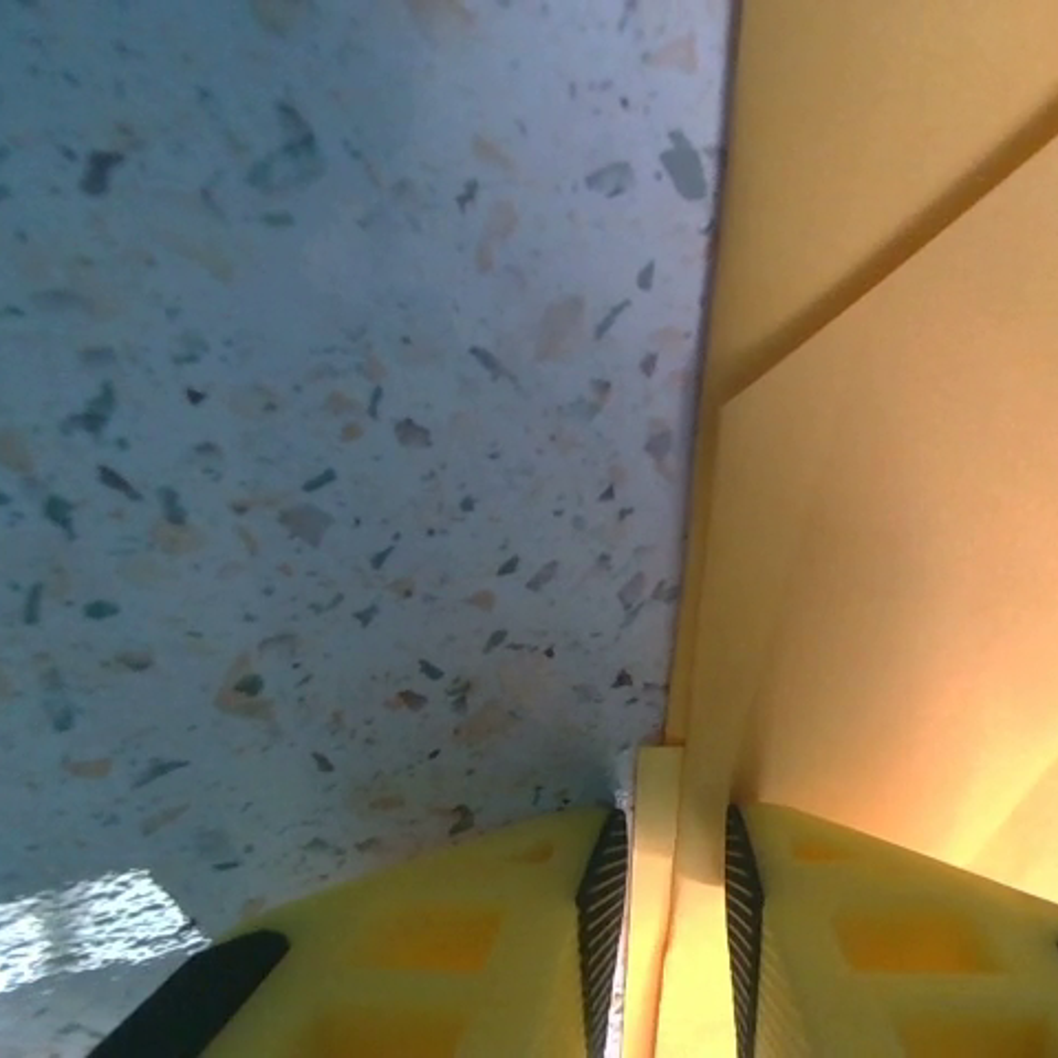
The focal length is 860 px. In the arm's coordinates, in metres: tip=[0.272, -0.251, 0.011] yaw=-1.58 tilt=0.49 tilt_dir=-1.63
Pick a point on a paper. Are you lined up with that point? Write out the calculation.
Paper: at (1012, 552)
Spot straight below the gripper: (666, 836)
Offset right in the picture ≈ 0.041 m
Offset up in the picture ≈ 0.026 m
Picture right, in the arm's axes = (cos(yaw), sin(yaw)) = (cos(-1.58), sin(-1.58)) = (-0.009, -1.000)
Picture up, in the arm's axes = (-sin(yaw), cos(yaw)) = (1.000, -0.009)
Move = offset right * picture right + offset up * picture up = 0.041 * (-0.009, -1.000) + 0.026 * (1.000, -0.009) = (0.026, -0.041) m
New position = tip + move = (0.272, -0.251) + (0.026, -0.041) = (0.298, -0.292) m
Distance to move = sqrt(0.026^2 + (-0.041)^2) = 0.049 m
Lined up (within 0.02 m)? 0.049 >= 0.02, so no
